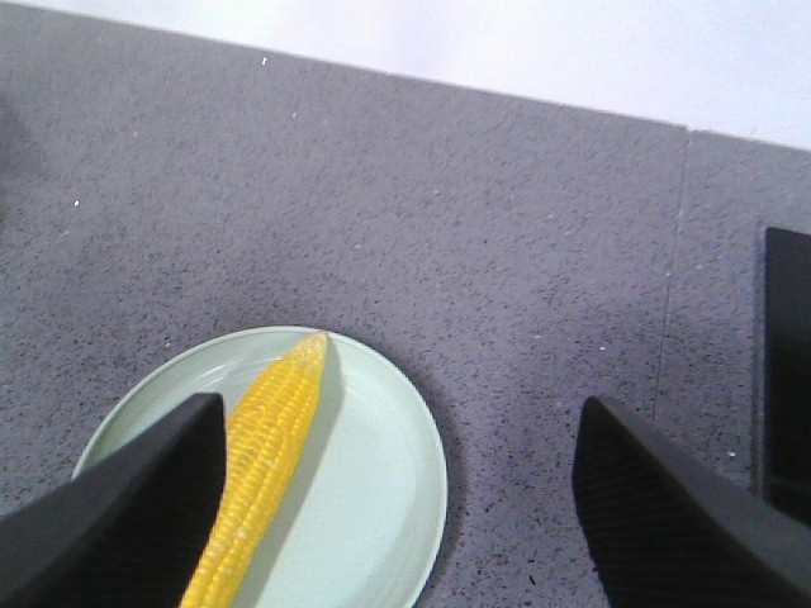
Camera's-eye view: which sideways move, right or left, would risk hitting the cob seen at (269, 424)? left
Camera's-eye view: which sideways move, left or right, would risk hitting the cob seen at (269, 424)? left
